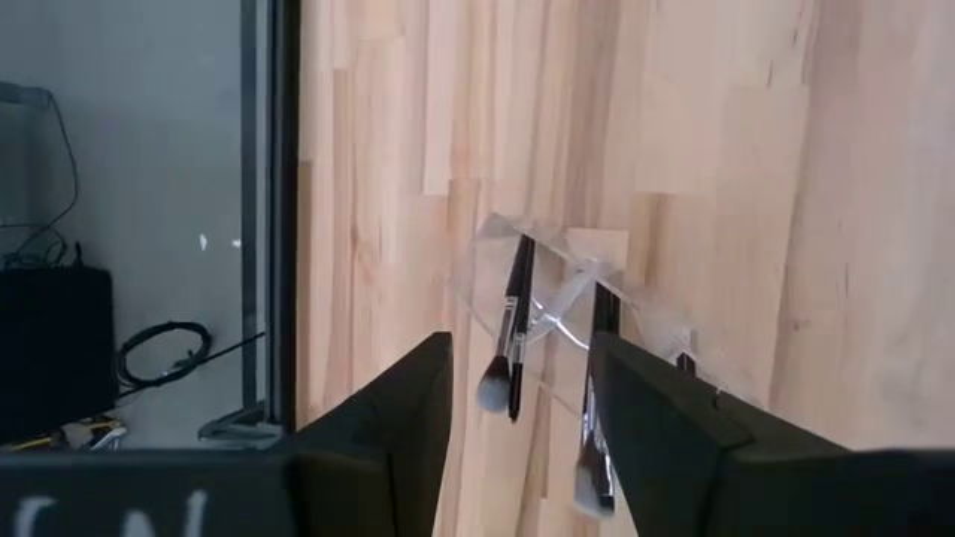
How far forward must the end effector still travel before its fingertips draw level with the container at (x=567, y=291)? Looks like 22.3 cm.
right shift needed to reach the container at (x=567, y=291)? Yes
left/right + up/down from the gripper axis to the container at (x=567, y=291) Go 5.1 cm to the right and 7.5 cm down.
